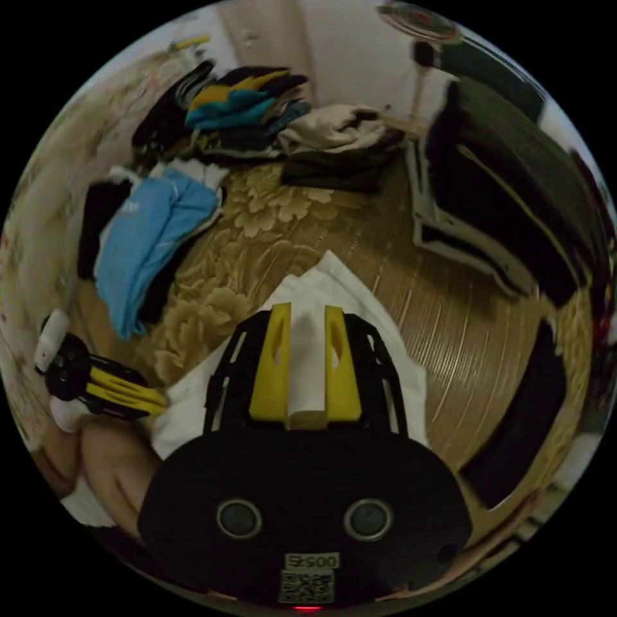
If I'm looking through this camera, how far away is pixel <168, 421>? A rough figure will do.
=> About 26 centimetres.
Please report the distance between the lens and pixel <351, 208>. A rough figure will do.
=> About 31 centimetres.
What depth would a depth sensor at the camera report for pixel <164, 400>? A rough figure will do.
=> About 27 centimetres.
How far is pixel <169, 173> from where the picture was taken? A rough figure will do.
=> About 28 centimetres.
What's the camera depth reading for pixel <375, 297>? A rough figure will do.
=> About 26 centimetres.
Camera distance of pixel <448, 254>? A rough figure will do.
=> About 25 centimetres.
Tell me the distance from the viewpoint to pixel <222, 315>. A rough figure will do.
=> About 29 centimetres.
